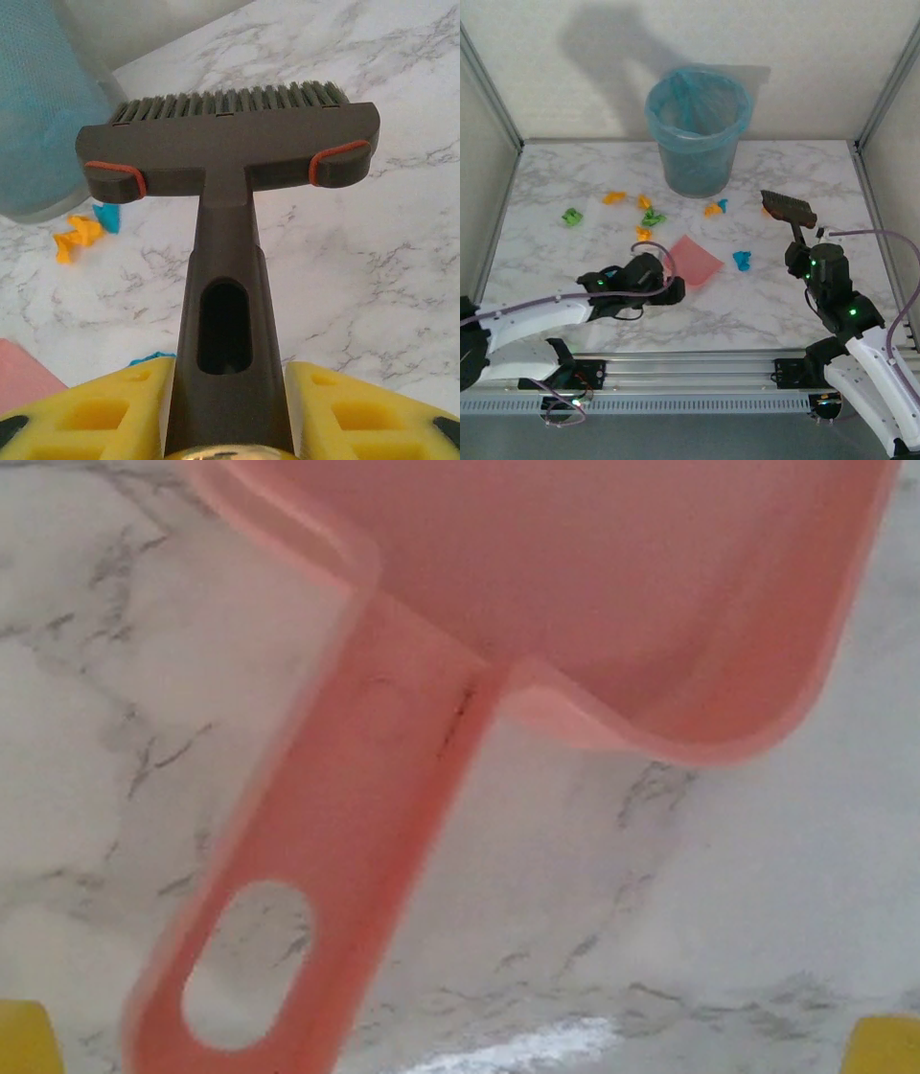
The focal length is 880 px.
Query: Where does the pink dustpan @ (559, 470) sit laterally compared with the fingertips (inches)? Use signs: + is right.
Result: +0.8
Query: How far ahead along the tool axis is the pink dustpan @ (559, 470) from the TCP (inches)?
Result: 4.5
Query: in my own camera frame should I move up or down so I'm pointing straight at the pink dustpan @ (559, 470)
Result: up
